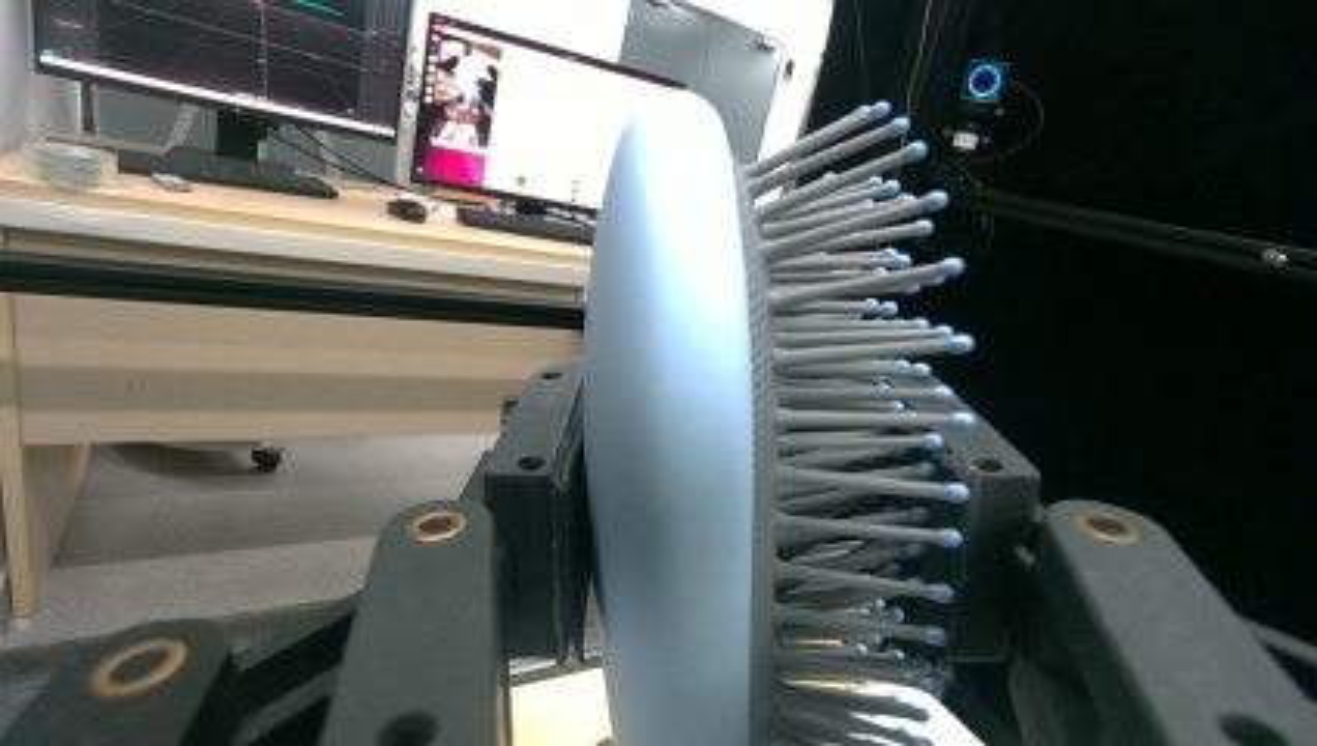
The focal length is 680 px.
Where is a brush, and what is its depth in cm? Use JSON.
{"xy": [765, 526], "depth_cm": 7.5}
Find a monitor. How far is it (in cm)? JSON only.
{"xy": [277, 60], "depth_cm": 134.8}
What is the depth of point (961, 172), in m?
1.287
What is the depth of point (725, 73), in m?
4.528
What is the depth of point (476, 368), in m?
1.392
